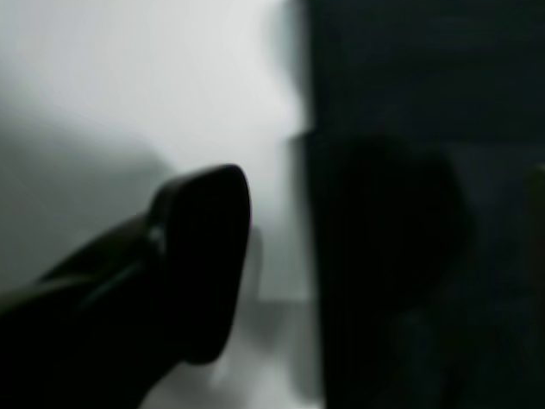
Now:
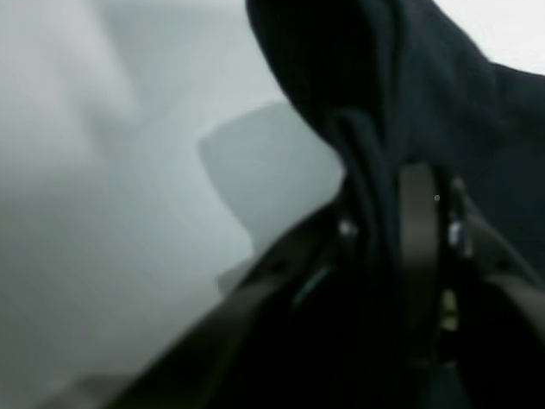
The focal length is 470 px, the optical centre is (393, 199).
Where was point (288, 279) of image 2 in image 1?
on the gripper
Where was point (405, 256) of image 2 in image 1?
moved
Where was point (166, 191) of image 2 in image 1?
out of view
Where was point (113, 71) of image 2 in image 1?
out of view
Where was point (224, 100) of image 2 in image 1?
out of view
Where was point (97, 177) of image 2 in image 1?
out of view
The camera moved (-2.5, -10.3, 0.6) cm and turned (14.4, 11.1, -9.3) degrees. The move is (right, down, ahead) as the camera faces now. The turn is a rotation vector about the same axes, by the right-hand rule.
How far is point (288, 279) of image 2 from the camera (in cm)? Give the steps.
Same point in image 1: it moves with the camera, so can't triangulate
Depth: about 8.3 cm
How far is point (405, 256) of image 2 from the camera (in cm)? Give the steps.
Same point in image 1: it moved, so can't triangulate
Depth: about 9.7 cm
